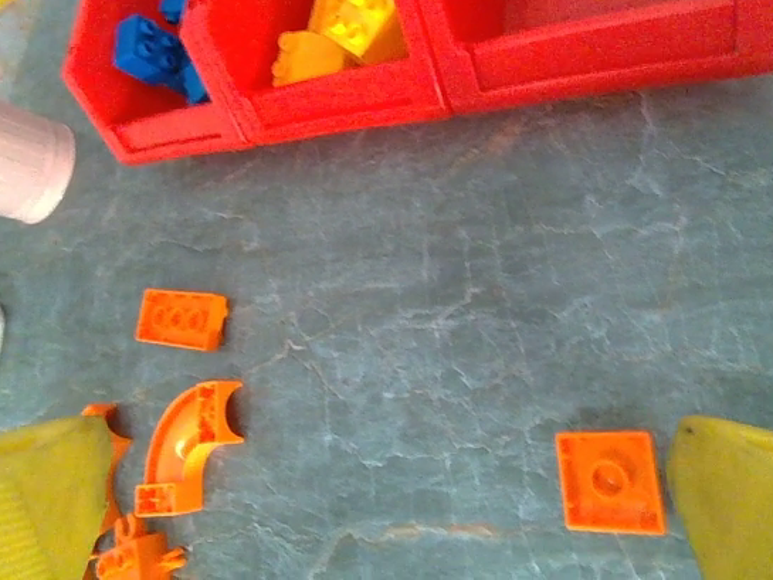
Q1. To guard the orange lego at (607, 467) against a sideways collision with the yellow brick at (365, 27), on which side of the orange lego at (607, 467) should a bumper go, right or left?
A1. left

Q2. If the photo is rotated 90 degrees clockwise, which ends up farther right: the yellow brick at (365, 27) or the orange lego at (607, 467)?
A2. the yellow brick

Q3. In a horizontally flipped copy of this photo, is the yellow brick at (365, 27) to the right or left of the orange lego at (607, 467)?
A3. right

